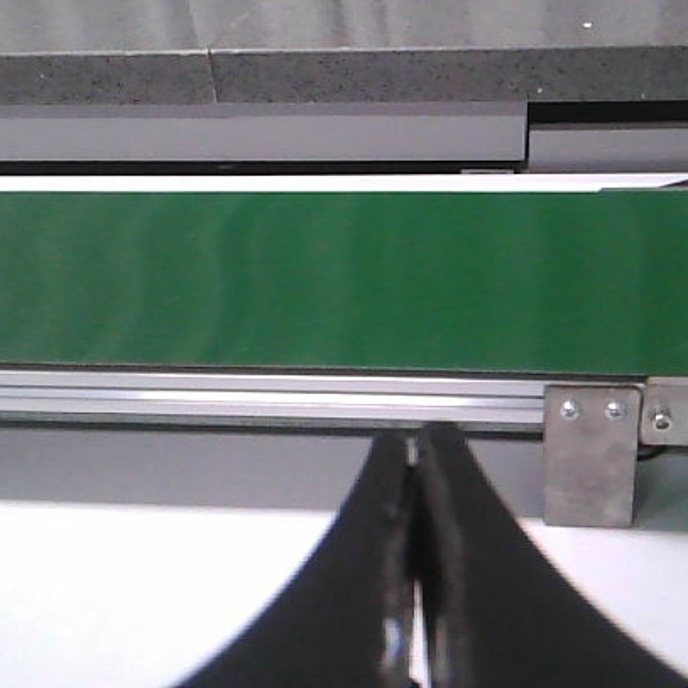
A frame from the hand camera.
> What would you say the width of the metal bracket near [592, 453] is? In cm, please. Tell me briefly.
Best guess: 3.4 cm.
> the depth at the metal bracket near [592, 453]? In cm, please. Tell me briefly.
31.1 cm, roughly.
